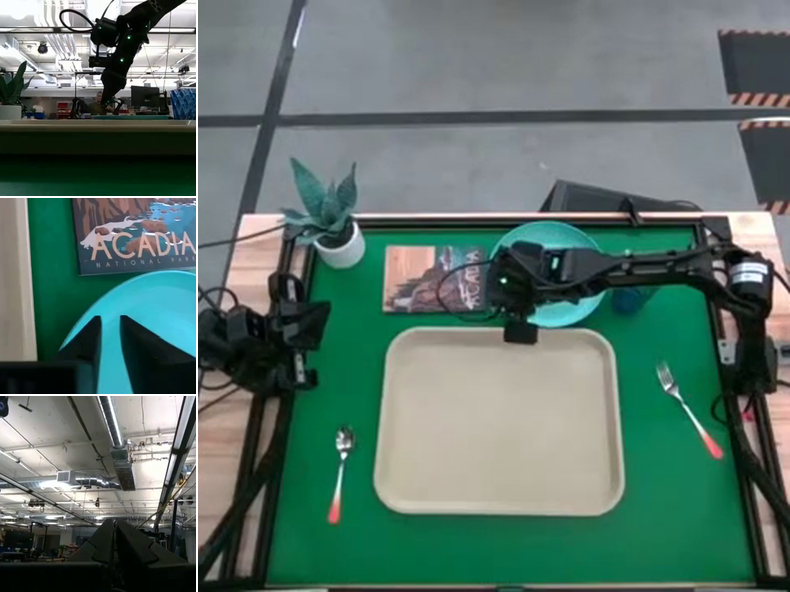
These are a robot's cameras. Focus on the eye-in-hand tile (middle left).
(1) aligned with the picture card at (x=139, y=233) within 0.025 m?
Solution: No
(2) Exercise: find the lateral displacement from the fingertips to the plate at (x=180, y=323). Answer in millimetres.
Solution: The lateral shift required before the jaws line up with the plate at (x=180, y=323) is 82 mm to the right.
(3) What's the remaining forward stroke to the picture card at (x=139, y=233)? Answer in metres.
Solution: Ignoring sideways offset, the picture card at (x=139, y=233) is ahead of the fingertips along the gripper's axis by 0.104 m.
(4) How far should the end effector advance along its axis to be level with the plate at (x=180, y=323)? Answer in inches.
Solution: The approach-axis offset between the TCP and the plate at (x=180, y=323) is 3.1 in.
